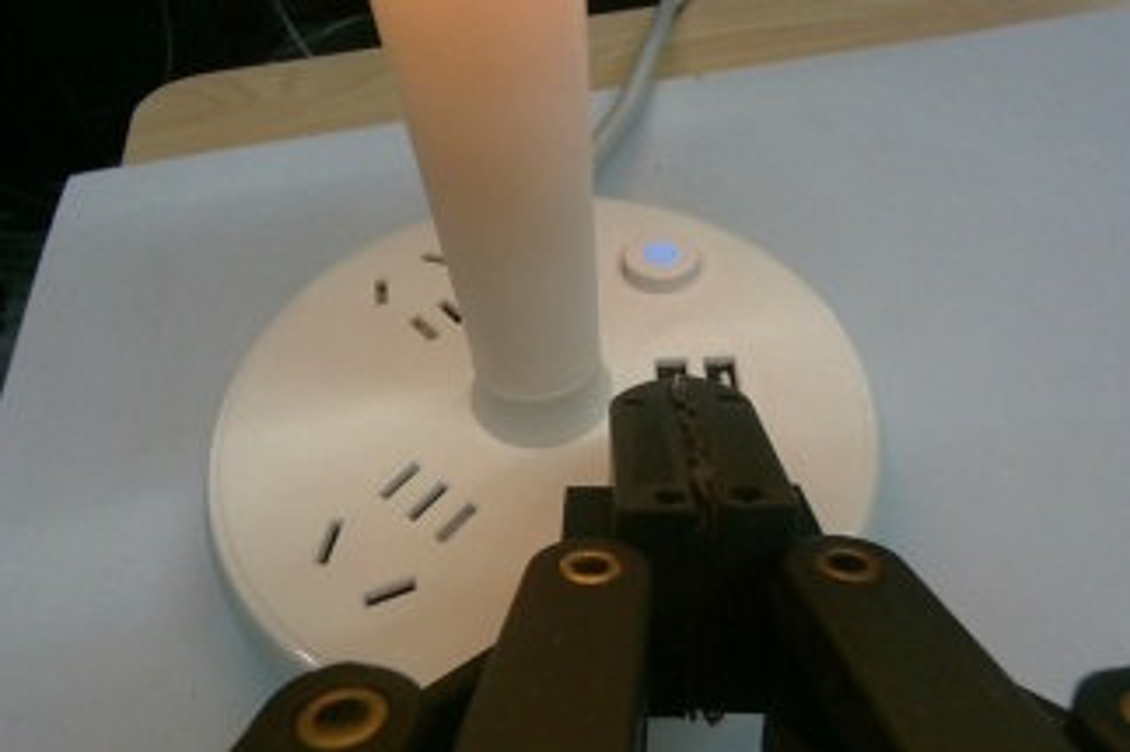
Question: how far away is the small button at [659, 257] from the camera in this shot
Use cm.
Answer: 15.1 centimetres

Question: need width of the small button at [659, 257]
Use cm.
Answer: 1.4 centimetres

